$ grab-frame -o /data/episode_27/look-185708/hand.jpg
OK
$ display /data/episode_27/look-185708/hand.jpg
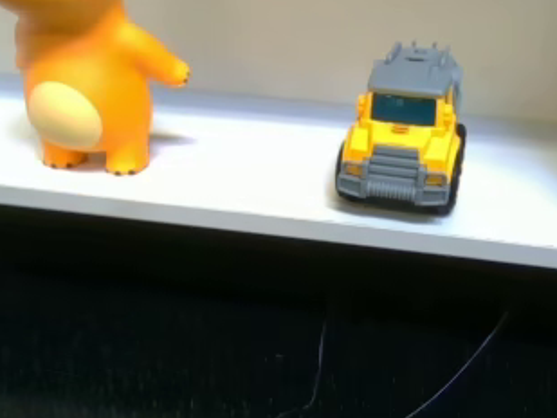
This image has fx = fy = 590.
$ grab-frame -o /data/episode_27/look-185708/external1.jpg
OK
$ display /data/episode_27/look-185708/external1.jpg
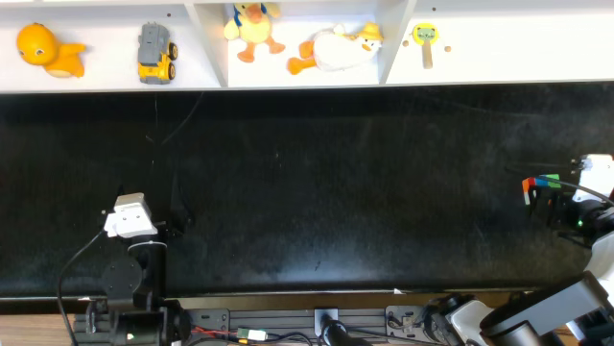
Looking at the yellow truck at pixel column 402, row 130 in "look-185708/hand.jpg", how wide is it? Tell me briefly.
roughly 5.5 centimetres

